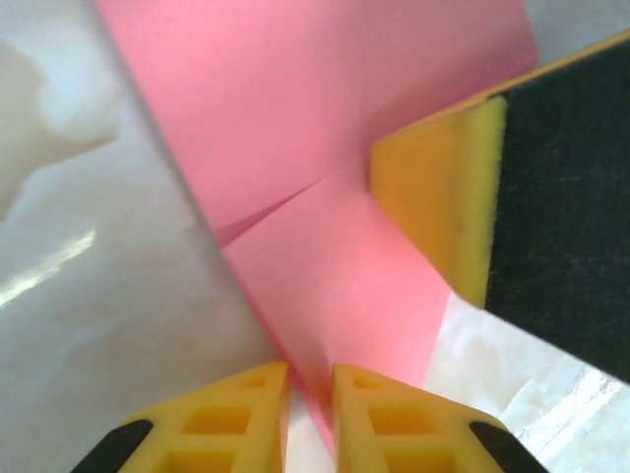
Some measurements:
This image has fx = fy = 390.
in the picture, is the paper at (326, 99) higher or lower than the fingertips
higher
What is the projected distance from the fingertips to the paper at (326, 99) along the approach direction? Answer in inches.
1.0
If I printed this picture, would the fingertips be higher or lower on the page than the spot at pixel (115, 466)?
higher
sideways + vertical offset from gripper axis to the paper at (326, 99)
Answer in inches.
right 0.1 and up 2.4
